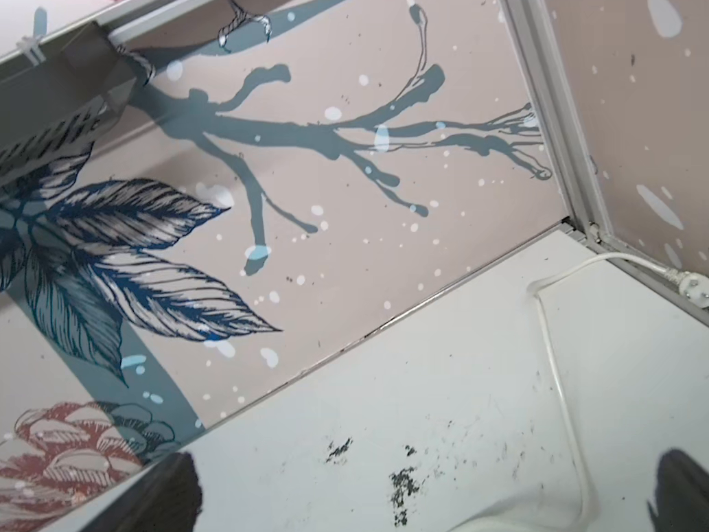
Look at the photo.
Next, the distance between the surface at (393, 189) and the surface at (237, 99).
8.1 inches
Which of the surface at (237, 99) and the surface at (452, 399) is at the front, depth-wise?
The surface at (452, 399)
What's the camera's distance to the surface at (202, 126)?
21.3 inches
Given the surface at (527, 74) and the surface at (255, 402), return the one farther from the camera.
The surface at (255, 402)
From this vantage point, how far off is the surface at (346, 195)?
22.9 inches
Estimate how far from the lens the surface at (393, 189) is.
22.9 inches
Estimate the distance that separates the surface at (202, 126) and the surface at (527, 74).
15.3 inches
